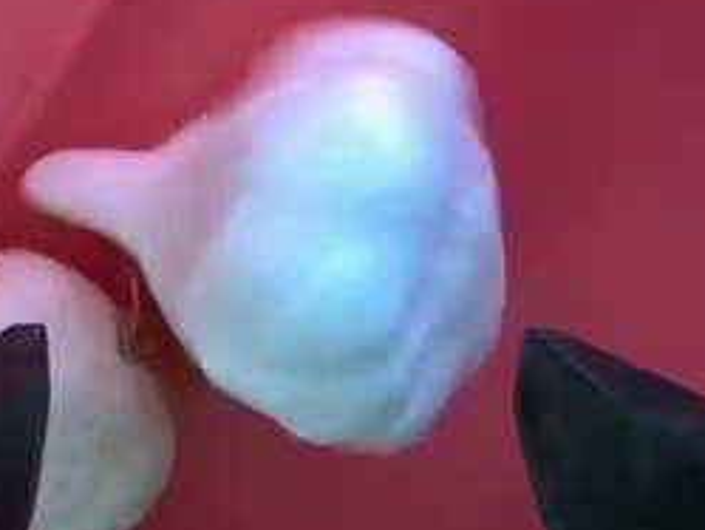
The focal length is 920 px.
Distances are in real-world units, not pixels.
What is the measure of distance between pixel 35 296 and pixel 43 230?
0.030m

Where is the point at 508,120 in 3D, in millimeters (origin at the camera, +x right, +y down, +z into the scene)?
(26, -25, 166)

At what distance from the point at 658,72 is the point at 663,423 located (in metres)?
0.096

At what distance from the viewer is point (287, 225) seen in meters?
0.108

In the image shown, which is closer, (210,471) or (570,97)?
(570,97)

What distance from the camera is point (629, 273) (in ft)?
0.593

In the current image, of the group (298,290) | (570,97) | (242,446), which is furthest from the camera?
(242,446)

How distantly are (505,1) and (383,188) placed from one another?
6.3cm

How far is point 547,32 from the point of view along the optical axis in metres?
0.161

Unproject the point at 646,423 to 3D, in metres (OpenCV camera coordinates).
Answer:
(0.025, 0.013, 0.086)

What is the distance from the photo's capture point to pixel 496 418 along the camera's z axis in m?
0.190

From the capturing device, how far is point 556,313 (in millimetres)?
182

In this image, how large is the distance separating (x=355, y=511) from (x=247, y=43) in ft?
0.322

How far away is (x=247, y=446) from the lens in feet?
0.610

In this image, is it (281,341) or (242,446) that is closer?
(281,341)

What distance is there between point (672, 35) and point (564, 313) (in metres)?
0.053

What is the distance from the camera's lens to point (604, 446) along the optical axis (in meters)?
0.093

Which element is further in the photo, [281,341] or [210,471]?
[210,471]

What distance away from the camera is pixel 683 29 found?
0.163 meters

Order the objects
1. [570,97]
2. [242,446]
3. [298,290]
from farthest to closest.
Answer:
[242,446], [570,97], [298,290]

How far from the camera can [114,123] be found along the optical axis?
15.7cm

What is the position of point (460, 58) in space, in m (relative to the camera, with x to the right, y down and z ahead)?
(0.017, -0.035, 0.160)

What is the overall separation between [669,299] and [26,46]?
0.125 meters
